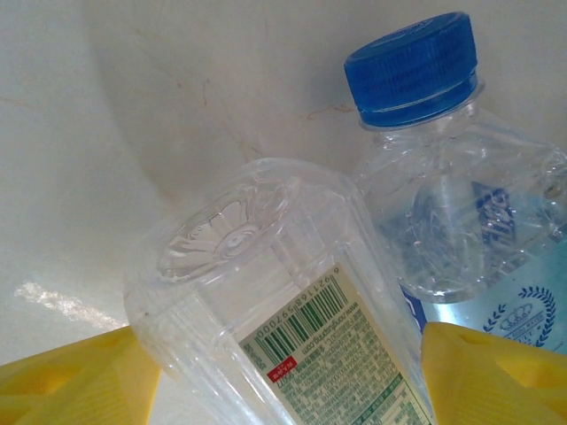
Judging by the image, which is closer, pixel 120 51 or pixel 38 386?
pixel 38 386

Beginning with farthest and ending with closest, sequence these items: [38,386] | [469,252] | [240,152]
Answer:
[240,152], [469,252], [38,386]

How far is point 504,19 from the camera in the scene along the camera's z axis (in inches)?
5.17

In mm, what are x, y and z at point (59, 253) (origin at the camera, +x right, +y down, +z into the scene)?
(-68, 13, 105)

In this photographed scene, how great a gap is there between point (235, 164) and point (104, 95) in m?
0.042

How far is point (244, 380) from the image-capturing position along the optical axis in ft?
0.285

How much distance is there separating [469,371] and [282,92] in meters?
0.091

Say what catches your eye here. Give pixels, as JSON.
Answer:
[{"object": "clear bottle", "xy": [257, 266]}]

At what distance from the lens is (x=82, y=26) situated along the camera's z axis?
3.52 inches

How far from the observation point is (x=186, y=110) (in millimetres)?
104

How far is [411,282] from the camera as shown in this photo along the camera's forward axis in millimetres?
97

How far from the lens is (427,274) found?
94mm

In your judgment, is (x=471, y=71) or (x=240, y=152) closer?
(x=471, y=71)

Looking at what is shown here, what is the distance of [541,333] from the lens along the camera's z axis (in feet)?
0.338

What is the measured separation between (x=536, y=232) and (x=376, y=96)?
5.8 cm

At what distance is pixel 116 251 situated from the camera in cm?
11.0

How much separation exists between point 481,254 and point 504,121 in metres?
0.085

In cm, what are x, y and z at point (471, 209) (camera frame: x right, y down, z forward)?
(5.0, -0.1, 9.1)
